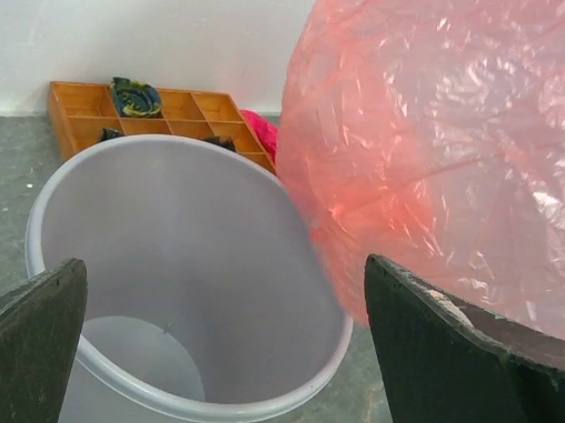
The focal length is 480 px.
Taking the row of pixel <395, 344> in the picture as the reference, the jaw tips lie above it.
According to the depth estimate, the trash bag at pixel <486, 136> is 8.9 inches from the camera.
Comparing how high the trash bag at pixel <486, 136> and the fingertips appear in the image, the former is higher.
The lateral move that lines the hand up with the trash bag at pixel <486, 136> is 4.9 inches right.
